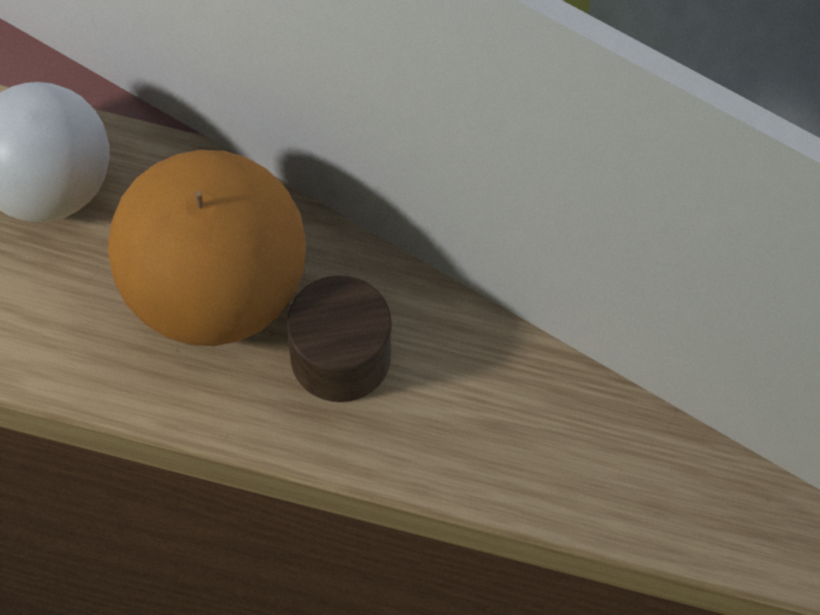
Q: The ball at pixel x=49, y=152 — depth? Answer in a sentence.
A: I'd estimate 804 millimetres.
Q: How much depth separates the spot at x=451, y=125 from the spot at x=550, y=578? Tell me briefly.
A: Looks like 950 millimetres.
Q: Can you tell how far the cylinder at pixel x=339, y=338 is from the camera? Answer in a sentence.
A: I'd say 792 millimetres.
Q: Depth-wise, the spot at x=472, y=114 or the spot at x=49, y=430: which comes first? Tell me briefly.
A: The spot at x=472, y=114, I think.
Q: In the actual world, the ball at pixel x=49, y=152 is how far from the cylinder at pixel x=339, y=338? Tell me briefly.
A: Straight line: 137 millimetres.
